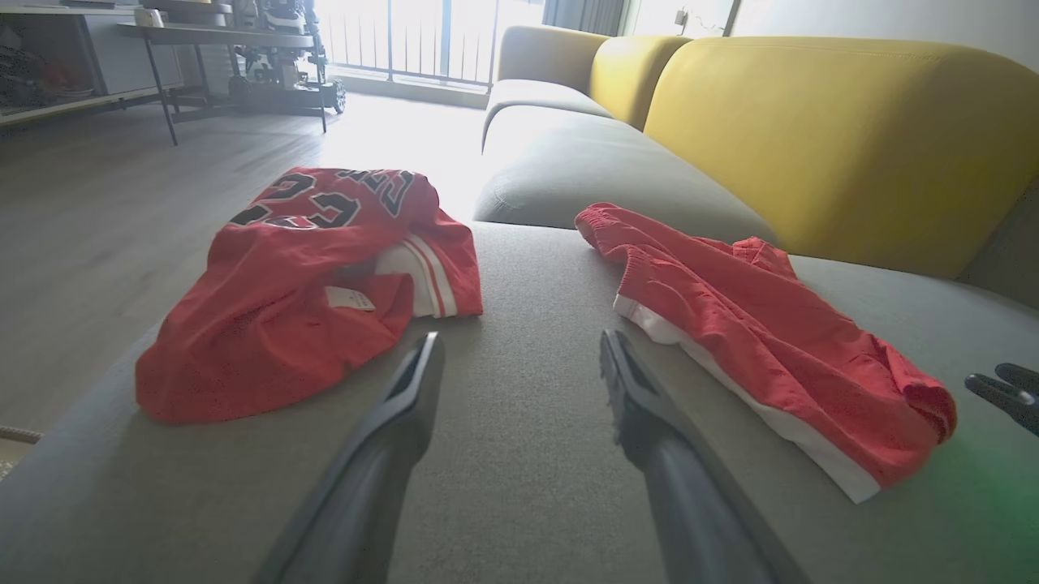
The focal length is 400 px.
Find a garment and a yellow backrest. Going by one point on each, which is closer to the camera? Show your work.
Garment: at (716, 298), depth ~ 29.9 cm
Yellow backrest: at (867, 136), depth ~ 59.8 cm
Depths: 29.9 < 59.8
Answer: garment
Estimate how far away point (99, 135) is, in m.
1.717
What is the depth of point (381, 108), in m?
2.744
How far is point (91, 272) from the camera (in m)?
0.907
